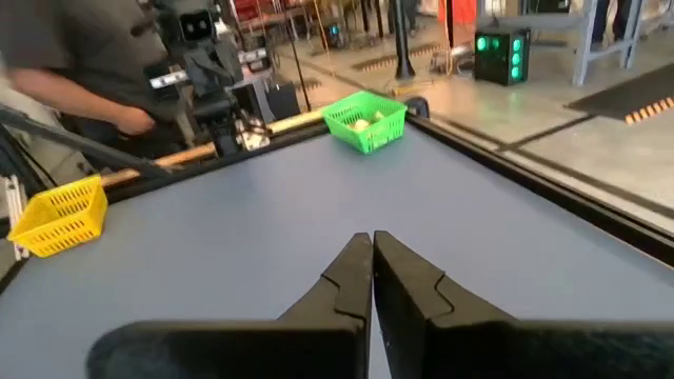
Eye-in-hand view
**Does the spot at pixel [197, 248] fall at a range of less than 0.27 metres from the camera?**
no

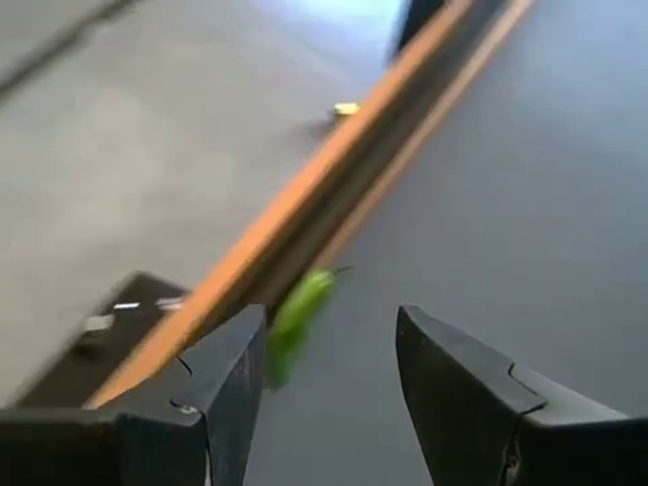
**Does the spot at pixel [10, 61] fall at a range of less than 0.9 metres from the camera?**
no

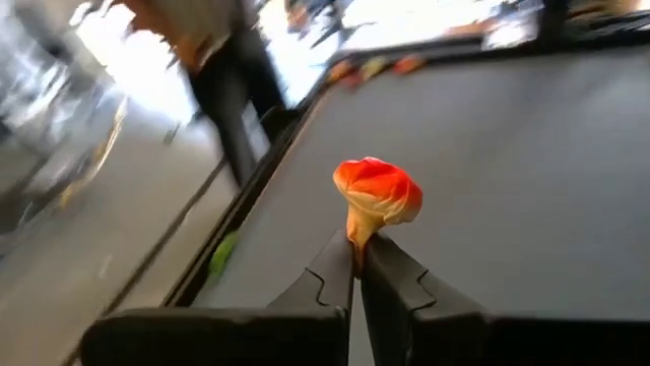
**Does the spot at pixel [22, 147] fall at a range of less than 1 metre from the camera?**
no

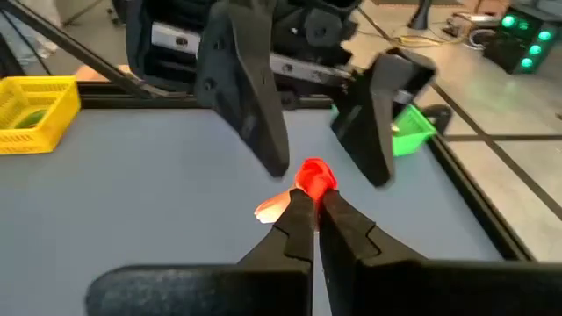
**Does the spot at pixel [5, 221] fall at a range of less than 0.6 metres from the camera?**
yes

